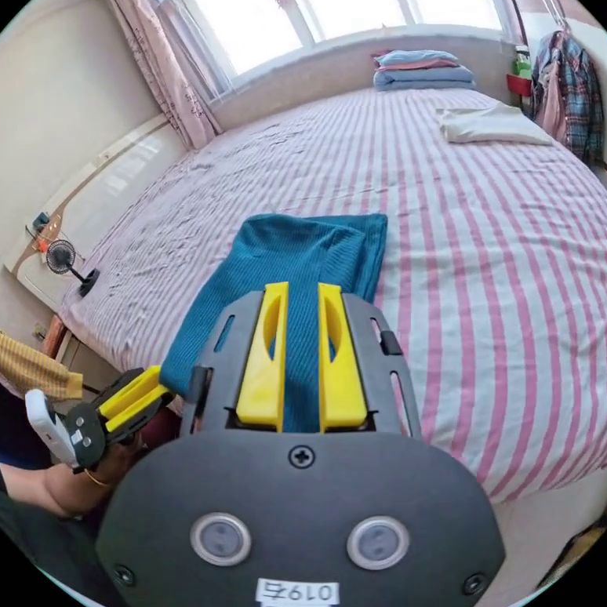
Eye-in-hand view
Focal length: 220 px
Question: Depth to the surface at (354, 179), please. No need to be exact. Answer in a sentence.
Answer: That's 0.51 m.

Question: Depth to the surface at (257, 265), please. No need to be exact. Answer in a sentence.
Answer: That's 0.41 m.

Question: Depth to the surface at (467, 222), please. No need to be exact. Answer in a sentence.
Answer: That's 0.31 m.

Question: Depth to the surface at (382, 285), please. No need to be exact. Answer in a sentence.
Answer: That's 0.33 m.

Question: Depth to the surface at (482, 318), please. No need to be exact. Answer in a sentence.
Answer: That's 0.23 m.

